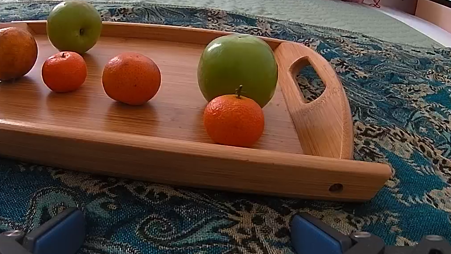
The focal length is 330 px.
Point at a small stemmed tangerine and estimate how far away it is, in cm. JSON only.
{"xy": [234, 119], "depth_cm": 19.0}
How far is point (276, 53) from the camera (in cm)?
36.5
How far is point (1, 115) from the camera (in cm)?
21.8
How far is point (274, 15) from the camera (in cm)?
69.0
